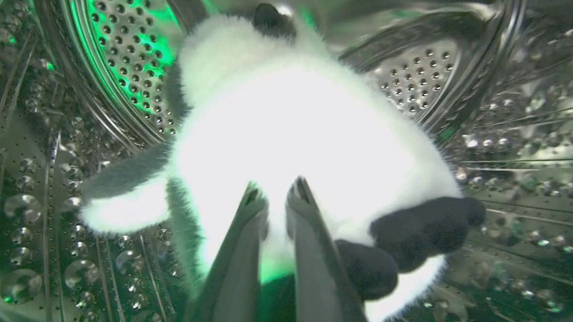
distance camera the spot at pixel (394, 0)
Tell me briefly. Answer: Roughly 9.8 in from the viewpoint.
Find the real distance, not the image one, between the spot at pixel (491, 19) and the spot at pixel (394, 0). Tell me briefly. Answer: It comes to 4.2 in.
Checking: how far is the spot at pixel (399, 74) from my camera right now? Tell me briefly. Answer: Roughly 11.8 in from the viewpoint.
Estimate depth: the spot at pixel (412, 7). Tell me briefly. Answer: 10.1 in from the camera.
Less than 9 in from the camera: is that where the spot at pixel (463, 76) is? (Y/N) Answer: N
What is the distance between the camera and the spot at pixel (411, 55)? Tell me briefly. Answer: The camera is 11.4 in from the spot at pixel (411, 55).
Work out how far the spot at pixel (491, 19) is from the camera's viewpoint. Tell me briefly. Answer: About 9.6 in.
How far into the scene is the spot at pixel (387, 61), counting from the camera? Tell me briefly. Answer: Roughly 11.5 in from the viewpoint.
